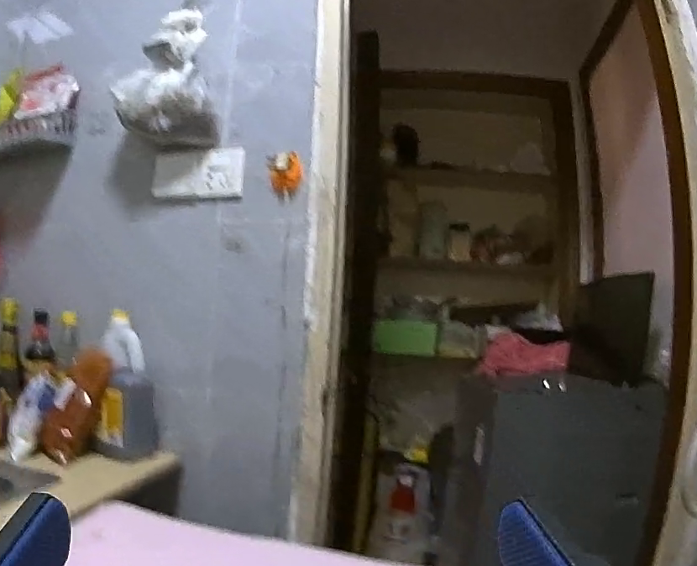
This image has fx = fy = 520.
How far back is the spot at pixel (379,208) relative to the spot at pixel (603,335), as seen by the camera?
Answer: 0.74 metres
Is the spot at pixel (275,3) out past 2 metres from the camera? (Y/N)
Answer: N
Find out if the spot at pixel (578,474) is farther than 1.7 metres from the camera
(Y/N)
Answer: N
Estimate how far the spot at pixel (379,320) lies from the spot at pixel (578,474) in the physical scene.
Answer: 1.06 metres
The spot at pixel (379,208) is how far from the spot at pixel (621,331)?
Answer: 1.14 metres
Estimate depth: the spot at pixel (510,317).
Answer: 2.02 metres
